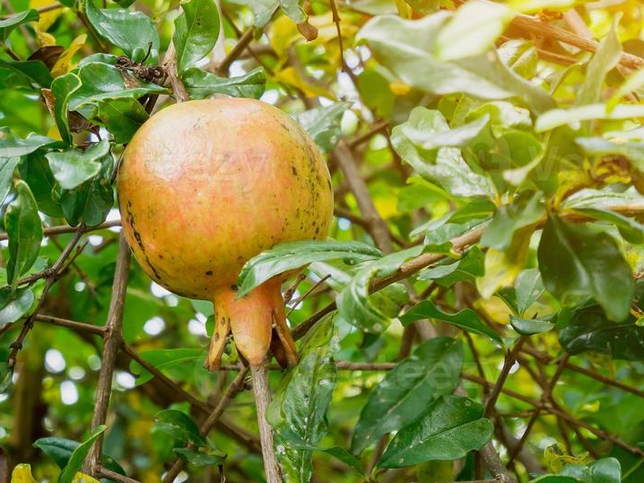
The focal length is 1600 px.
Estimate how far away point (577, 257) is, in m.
0.504
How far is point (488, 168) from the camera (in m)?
0.522
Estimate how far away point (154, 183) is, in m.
0.564
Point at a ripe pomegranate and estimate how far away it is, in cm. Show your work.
Position in the image: (224, 210)
Endpoints: (202, 101), (252, 364)
Size in the image = sqrt((252 - 202)^2 + (364 - 101)^2) = 268 px
Physical size ≈ 9.5 cm
Distance from the camera = focal length * physical size / size in the image = 1600 * 9.5 / 268 = 56.7 cm
